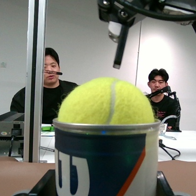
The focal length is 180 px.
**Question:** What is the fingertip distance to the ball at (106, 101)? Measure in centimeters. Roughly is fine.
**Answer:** Approx. 9 centimeters.

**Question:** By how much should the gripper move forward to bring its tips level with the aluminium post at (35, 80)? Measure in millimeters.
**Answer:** Approx. 334 millimeters.

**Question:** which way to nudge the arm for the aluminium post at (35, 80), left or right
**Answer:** Left.

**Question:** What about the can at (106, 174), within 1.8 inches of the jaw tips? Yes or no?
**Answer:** No.

